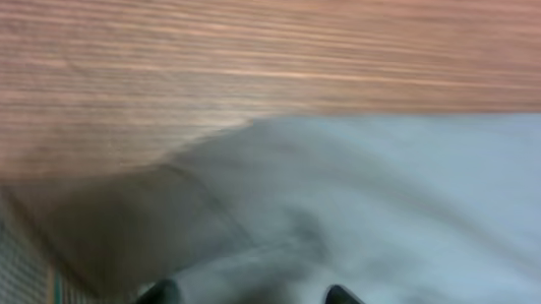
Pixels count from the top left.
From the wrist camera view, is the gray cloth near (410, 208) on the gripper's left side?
No.

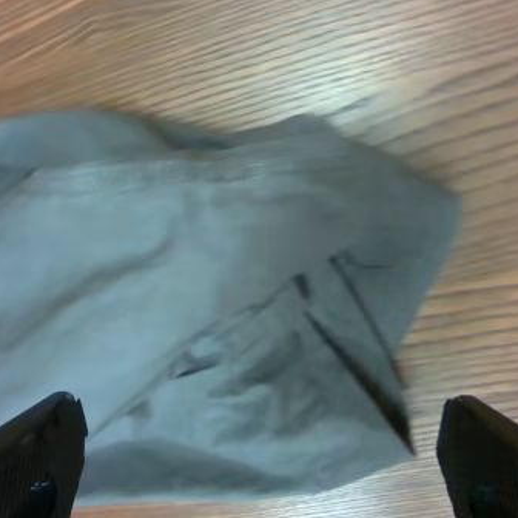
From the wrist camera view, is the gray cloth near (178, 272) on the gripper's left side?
Yes.

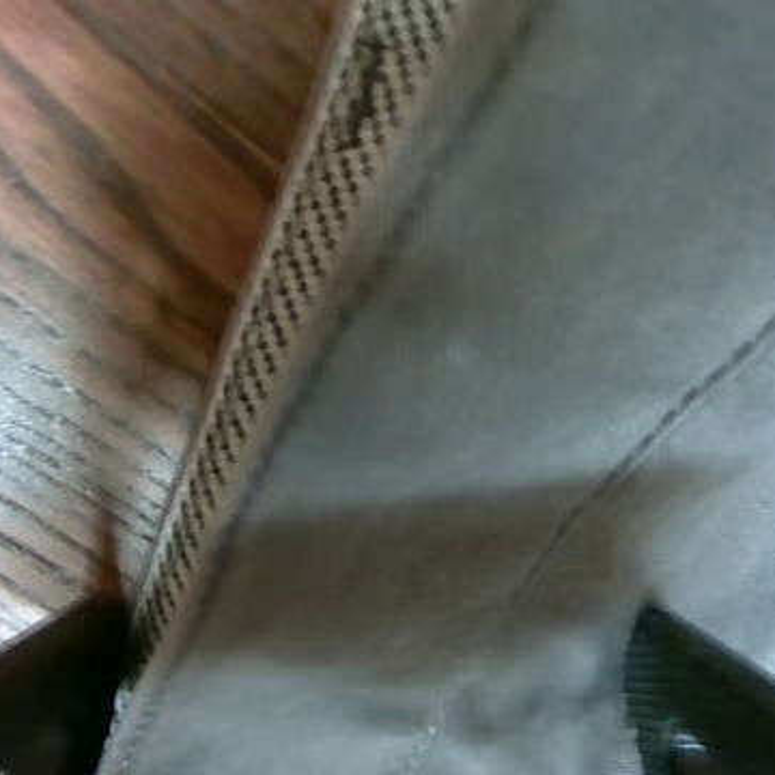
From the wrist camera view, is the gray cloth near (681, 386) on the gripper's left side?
No.

